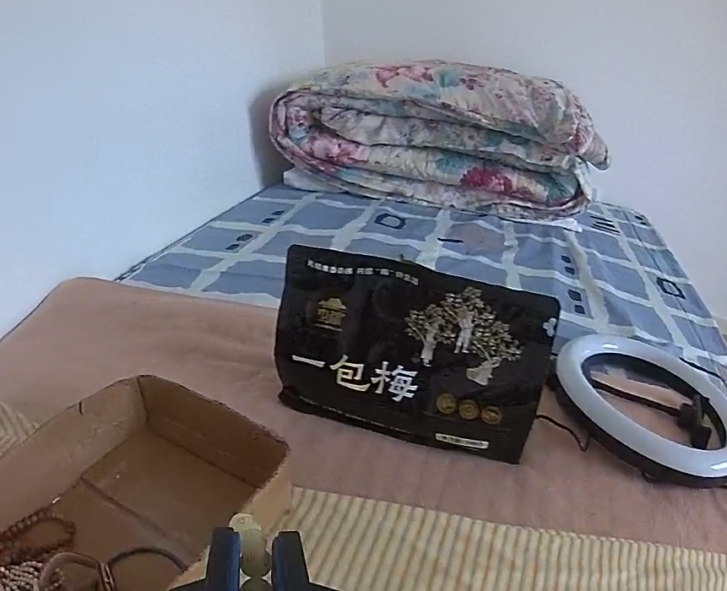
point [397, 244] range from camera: 90.0 cm
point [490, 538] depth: 34.9 cm
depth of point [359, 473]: 40.6 cm
